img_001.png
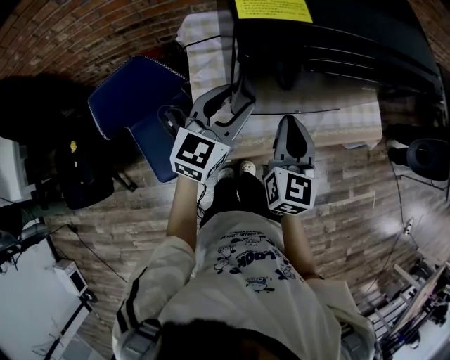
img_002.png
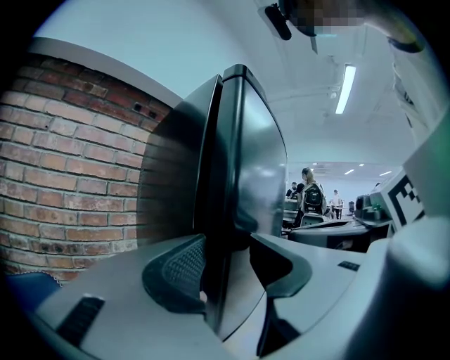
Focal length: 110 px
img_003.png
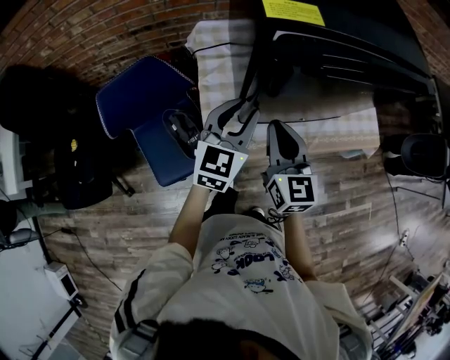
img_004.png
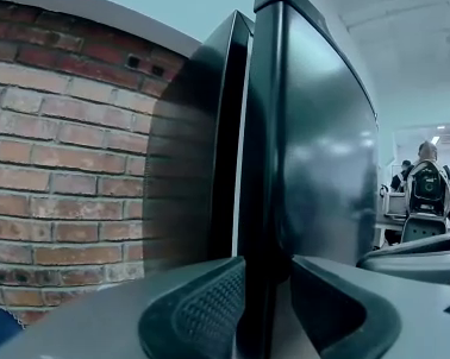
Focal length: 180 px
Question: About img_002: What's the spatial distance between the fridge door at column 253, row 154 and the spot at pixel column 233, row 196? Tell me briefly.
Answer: Roughly 50 millimeters in a straight line.

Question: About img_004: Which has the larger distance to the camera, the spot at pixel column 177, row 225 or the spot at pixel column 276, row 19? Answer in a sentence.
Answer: I'd go with the spot at pixel column 177, row 225.

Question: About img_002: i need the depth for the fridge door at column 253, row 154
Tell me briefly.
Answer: Roughly 108 millimeters.

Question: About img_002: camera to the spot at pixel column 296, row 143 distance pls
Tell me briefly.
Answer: Close to 2751 millimeters.

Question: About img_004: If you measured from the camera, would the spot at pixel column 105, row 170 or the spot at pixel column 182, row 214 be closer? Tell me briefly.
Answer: The spot at pixel column 182, row 214.

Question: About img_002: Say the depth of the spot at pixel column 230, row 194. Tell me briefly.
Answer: Around 89 millimeters.

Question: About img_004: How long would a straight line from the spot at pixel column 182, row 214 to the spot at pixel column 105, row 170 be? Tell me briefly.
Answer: Straight line: 400 millimeters.

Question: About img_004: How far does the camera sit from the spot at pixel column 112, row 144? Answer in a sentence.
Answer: The depth is 456 millimeters.

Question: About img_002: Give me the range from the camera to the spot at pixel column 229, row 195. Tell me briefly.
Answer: Somewhere near 89 millimeters.

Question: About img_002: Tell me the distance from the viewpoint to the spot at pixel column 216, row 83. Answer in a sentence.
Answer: Its depth is about 107 millimeters.

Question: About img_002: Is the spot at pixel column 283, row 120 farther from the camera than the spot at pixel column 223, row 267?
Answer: yes

